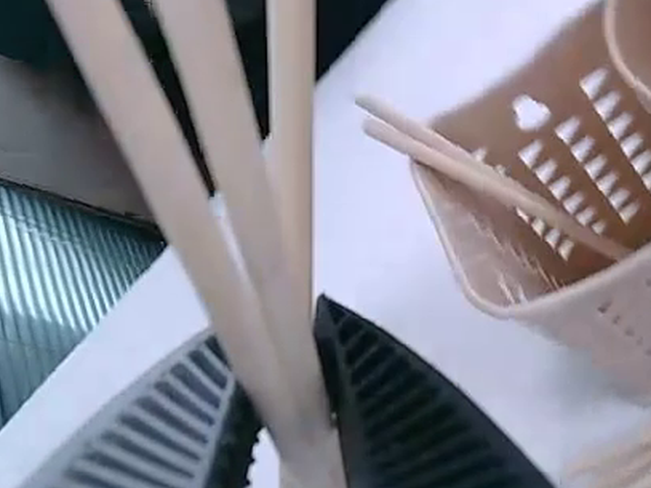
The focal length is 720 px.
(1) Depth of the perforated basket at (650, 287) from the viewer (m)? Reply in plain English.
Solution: The perforated basket at (650, 287) has a depth from the camera of 0.218 m.
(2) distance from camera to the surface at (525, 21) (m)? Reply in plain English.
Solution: From the lens, the surface at (525, 21) is about 0.412 m away.
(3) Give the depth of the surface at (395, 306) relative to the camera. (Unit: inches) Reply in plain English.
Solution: The distance from the camera to the surface at (395, 306) is 16.1 in.
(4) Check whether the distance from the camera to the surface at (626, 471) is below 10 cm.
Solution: no
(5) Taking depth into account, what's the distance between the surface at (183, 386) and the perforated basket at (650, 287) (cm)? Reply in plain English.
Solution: The surface at (183, 386) and the perforated basket at (650, 287) sit about 14.7 cm from each other.
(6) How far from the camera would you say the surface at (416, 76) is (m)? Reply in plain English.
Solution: From the viewpoint of this photo, the surface at (416, 76) is 0.450 m away.
